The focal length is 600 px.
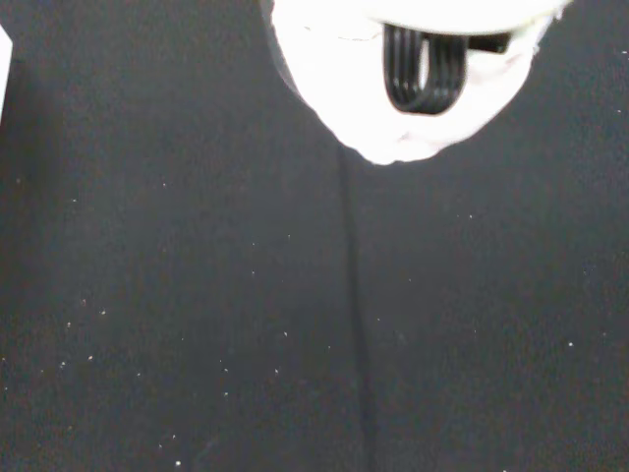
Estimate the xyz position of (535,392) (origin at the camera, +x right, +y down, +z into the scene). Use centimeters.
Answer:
(10.5, 7.5, 29.1)

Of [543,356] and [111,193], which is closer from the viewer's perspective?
[543,356]

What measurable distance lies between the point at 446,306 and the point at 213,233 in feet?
0.414

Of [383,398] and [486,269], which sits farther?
[486,269]

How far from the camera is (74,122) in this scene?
33.7 centimetres

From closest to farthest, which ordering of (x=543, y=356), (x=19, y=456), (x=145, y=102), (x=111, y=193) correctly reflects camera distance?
(x=19, y=456) → (x=543, y=356) → (x=111, y=193) → (x=145, y=102)

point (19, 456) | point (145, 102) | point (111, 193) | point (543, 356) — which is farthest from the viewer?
point (145, 102)

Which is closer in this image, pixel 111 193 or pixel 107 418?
pixel 107 418

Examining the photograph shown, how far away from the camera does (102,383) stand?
11.24 inches

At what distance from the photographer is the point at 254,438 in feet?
0.915

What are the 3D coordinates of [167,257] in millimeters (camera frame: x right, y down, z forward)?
(-77, 10, 310)

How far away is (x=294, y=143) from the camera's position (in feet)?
1.109

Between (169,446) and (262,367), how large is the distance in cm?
5.5

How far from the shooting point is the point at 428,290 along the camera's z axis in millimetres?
309

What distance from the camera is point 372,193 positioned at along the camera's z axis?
1.077ft

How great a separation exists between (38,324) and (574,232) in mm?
278

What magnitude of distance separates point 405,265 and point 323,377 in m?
0.072

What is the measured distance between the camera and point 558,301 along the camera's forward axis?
0.309 meters

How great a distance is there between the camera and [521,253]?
0.318m

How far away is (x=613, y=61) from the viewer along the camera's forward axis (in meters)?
0.368

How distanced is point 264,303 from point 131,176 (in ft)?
0.335

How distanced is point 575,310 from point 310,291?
13.5cm

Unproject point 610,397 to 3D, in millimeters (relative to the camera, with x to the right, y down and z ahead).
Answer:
(141, 78, 292)
